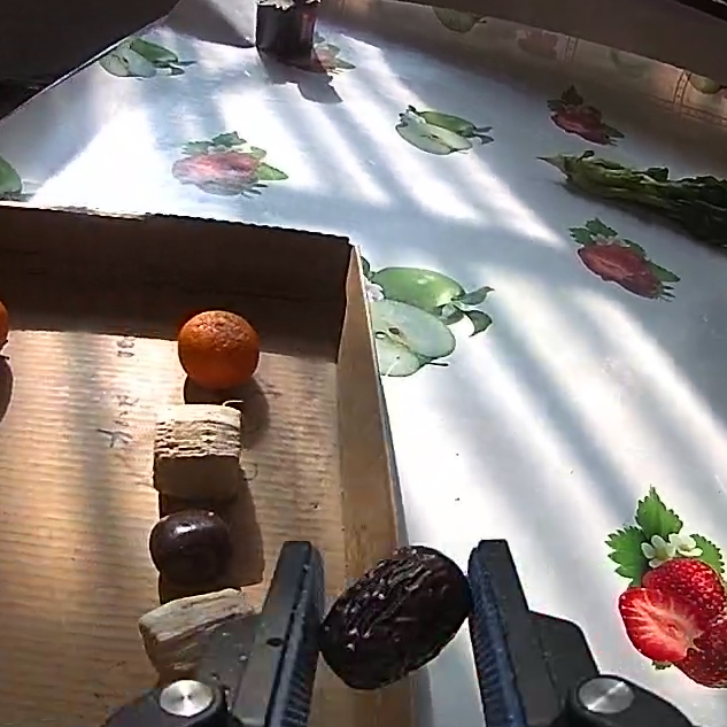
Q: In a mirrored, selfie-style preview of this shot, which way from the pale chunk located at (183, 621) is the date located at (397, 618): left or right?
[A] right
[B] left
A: [B]
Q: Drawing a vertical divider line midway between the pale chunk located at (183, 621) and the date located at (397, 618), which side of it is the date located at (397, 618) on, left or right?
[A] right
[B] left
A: [A]
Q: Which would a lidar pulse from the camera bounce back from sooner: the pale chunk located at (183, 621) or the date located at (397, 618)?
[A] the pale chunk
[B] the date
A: [B]
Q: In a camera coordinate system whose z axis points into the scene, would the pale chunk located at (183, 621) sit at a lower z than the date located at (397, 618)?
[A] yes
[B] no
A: [B]
